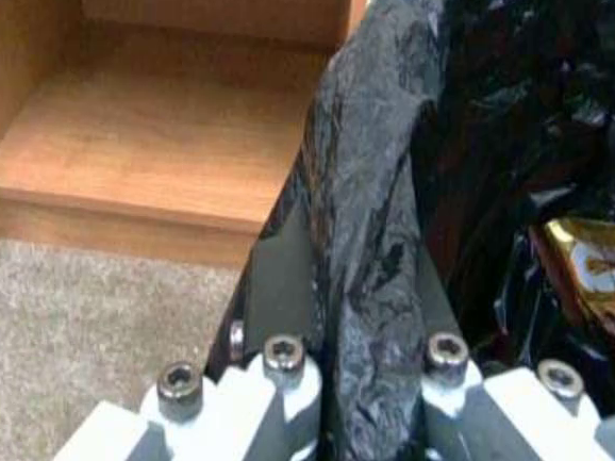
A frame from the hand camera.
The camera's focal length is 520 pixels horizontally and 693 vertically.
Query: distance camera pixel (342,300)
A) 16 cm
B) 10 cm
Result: B)
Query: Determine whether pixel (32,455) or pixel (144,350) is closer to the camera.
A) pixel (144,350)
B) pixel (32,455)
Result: B)
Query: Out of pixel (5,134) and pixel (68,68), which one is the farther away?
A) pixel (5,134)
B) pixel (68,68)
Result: B)
